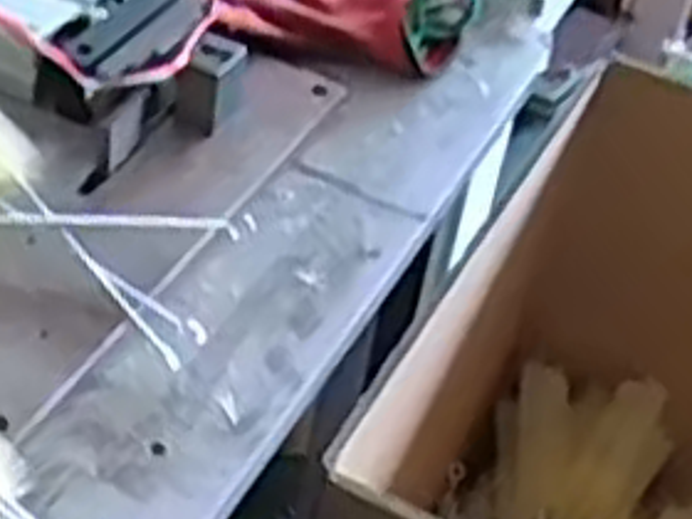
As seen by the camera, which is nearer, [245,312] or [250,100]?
[245,312]

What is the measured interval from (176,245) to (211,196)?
0.174ft

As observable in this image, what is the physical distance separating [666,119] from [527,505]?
27.8 centimetres

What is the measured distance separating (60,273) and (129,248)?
0.126 ft

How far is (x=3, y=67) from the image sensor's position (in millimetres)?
755

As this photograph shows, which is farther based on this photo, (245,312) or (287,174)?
(287,174)

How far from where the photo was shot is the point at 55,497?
1.941ft

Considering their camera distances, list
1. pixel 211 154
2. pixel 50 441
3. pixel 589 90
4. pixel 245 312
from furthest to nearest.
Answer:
pixel 589 90 > pixel 211 154 > pixel 245 312 > pixel 50 441

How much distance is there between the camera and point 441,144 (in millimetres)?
812

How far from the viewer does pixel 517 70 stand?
0.880m

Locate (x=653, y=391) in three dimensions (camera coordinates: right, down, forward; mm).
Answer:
(216, 93, 1073)

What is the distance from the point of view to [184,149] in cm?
75.7

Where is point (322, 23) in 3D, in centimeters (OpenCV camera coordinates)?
(-1.3, -13.3, 84.2)

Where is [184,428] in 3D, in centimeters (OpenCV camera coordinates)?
(-6.8, 7.1, 62.3)

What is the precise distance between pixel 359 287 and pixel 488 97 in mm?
188

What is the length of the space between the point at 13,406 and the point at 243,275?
5.58 inches

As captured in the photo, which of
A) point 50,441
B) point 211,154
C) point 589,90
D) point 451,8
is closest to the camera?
point 50,441

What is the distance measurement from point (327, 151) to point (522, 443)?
357 millimetres

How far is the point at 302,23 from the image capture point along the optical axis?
2.761 feet

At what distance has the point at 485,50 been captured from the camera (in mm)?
874

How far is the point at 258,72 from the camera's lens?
2.633 feet

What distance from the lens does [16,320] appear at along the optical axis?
65.1 cm
